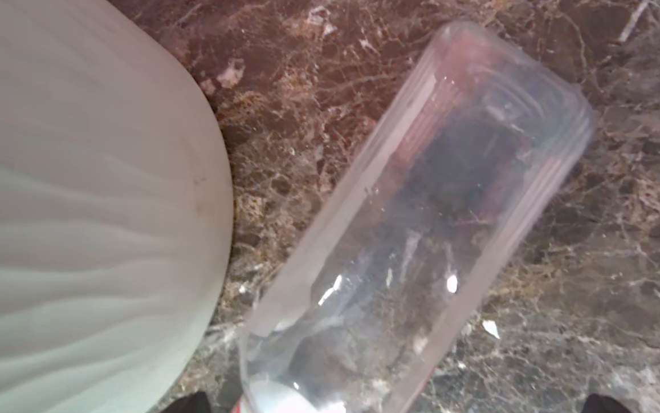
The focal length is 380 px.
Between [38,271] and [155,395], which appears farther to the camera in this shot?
[155,395]

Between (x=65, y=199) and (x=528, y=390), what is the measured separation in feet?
0.573

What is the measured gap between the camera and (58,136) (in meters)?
0.115

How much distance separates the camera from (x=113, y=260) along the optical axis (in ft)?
0.437

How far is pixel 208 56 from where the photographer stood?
21.9cm

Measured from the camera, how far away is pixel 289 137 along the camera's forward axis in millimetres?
199

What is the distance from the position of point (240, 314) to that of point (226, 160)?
0.071 m

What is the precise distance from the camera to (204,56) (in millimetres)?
220

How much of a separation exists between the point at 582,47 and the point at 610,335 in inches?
4.73

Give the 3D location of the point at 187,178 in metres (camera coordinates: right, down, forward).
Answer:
(-0.056, -0.011, 0.168)

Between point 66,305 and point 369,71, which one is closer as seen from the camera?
point 66,305

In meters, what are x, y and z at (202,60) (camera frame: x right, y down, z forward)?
(-0.066, -0.074, 0.220)

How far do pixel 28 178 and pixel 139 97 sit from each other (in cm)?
5.4

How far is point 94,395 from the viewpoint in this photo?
147mm

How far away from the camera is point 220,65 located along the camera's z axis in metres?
0.216

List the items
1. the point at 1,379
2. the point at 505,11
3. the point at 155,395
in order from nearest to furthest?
the point at 1,379 → the point at 505,11 → the point at 155,395

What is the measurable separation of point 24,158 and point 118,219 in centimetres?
3.2

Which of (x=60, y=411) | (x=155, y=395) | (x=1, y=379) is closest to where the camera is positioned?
(x=1, y=379)

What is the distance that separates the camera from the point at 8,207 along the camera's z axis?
0.102 metres

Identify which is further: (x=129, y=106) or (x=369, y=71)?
(x=369, y=71)

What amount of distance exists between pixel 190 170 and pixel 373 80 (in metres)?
0.092

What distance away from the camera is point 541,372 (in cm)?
15.1

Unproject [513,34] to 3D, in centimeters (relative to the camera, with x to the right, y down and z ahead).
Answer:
(8.8, -7.6, 16.9)
